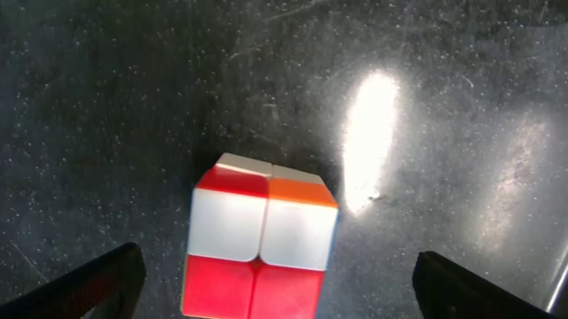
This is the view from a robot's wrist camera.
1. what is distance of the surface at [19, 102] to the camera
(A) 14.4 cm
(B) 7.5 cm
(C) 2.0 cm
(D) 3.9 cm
(A) 14.4 cm
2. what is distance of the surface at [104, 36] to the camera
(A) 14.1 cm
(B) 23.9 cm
(A) 14.1 cm
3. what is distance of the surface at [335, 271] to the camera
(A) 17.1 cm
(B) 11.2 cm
(A) 17.1 cm
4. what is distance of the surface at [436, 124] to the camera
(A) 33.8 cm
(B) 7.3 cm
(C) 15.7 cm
(C) 15.7 cm
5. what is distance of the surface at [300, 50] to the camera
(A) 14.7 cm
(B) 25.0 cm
(A) 14.7 cm
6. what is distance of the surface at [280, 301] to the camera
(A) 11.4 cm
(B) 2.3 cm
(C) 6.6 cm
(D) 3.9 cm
(A) 11.4 cm
